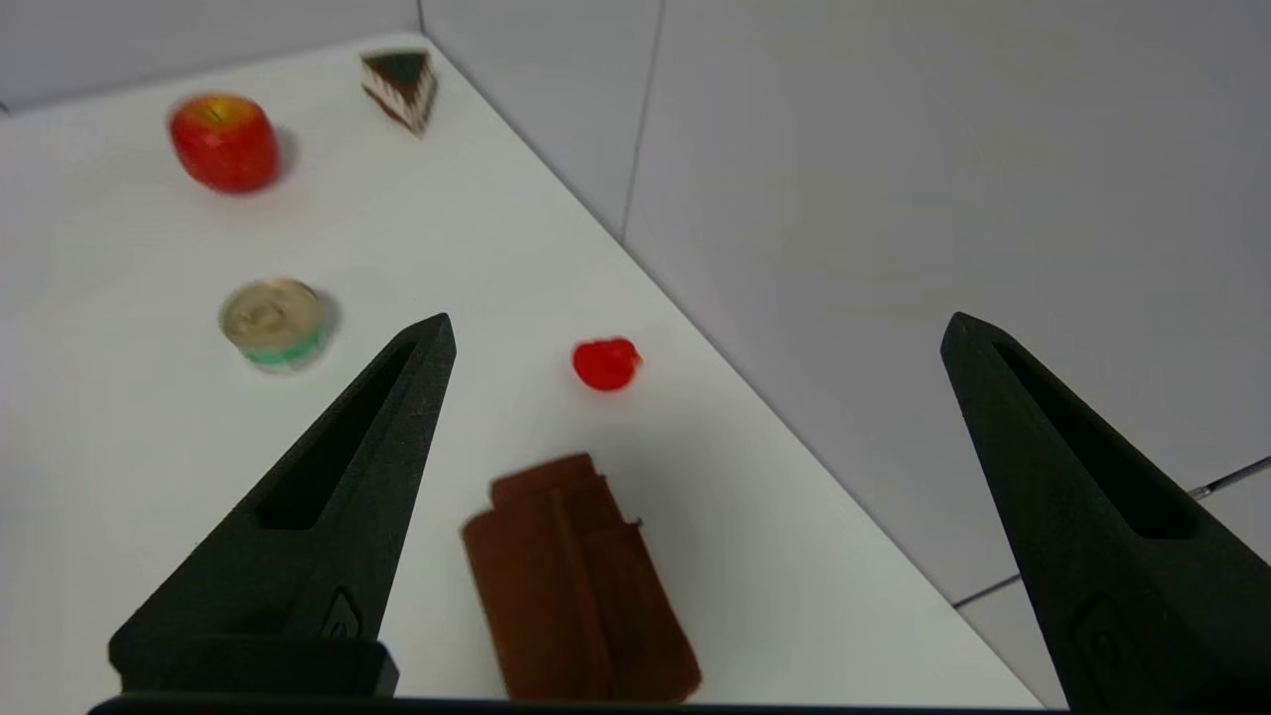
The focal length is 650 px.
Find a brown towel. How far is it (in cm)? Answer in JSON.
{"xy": [586, 596], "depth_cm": 36.9}
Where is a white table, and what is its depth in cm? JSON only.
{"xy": [794, 596], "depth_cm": 43.9}
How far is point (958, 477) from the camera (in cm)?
39.7
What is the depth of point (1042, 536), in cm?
8.6
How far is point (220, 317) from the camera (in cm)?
46.1
